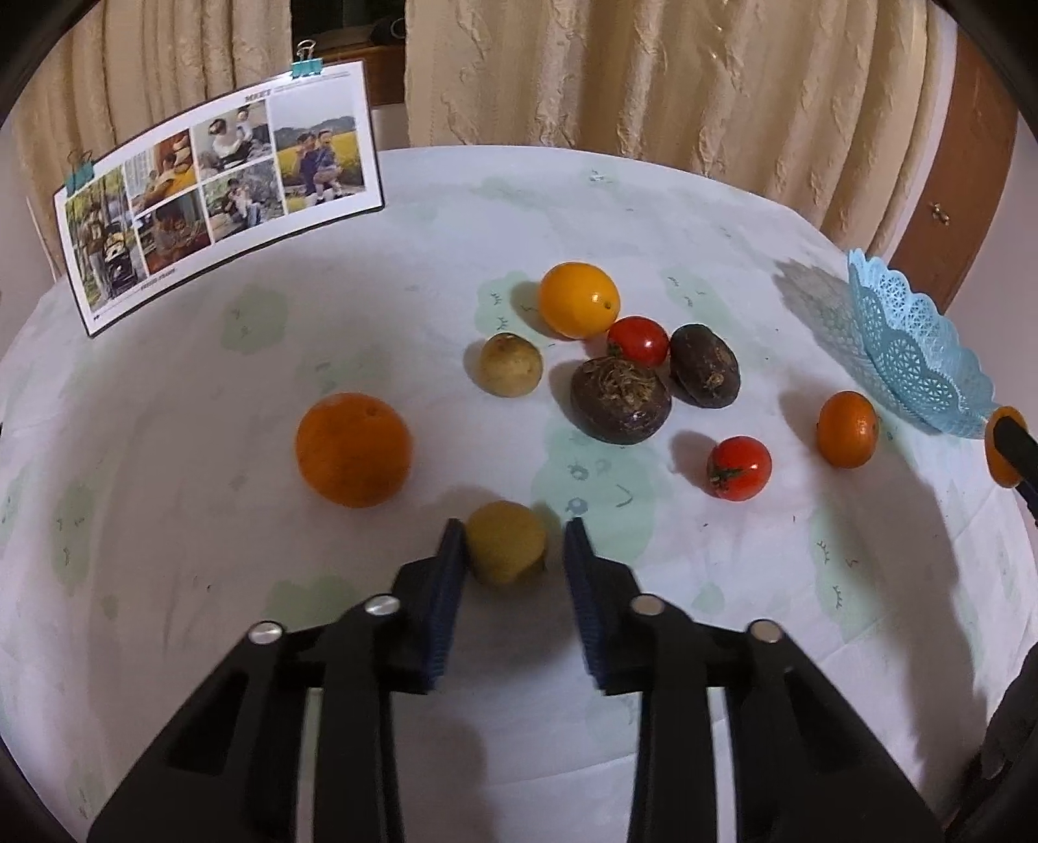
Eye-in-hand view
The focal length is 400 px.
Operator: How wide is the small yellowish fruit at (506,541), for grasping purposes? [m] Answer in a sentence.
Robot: I'd say 0.024 metres.
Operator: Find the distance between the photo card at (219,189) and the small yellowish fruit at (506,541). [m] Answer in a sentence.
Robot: They're about 0.329 metres apart.
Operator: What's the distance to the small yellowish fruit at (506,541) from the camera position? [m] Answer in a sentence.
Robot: I'd say 0.110 metres.
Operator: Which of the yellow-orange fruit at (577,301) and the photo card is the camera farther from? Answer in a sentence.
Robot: The photo card sits farther back.
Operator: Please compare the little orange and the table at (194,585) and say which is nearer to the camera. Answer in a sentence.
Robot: The table is closer.
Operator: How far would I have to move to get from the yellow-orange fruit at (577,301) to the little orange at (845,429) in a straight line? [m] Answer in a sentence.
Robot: The distance is about 0.145 metres.
